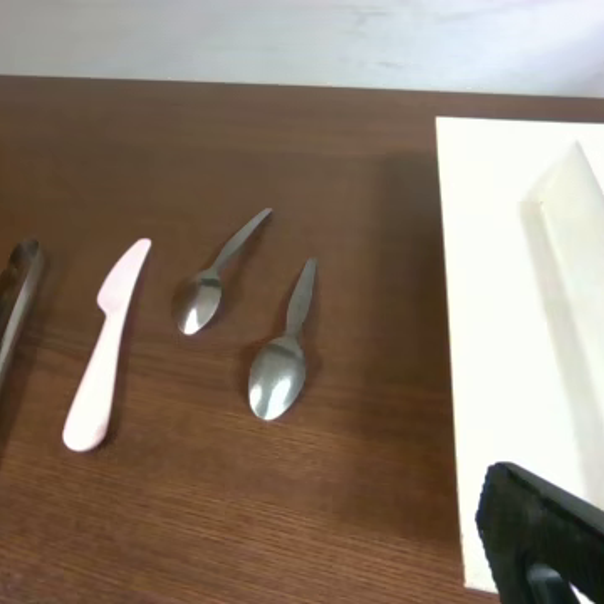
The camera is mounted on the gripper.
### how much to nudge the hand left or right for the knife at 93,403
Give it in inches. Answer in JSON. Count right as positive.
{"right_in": -2.7}

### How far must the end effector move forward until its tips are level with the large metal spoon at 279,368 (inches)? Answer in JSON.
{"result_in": 6.4}

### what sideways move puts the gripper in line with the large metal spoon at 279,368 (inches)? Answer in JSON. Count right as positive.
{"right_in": 1.1}

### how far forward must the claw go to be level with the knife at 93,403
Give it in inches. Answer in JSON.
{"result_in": 6.2}

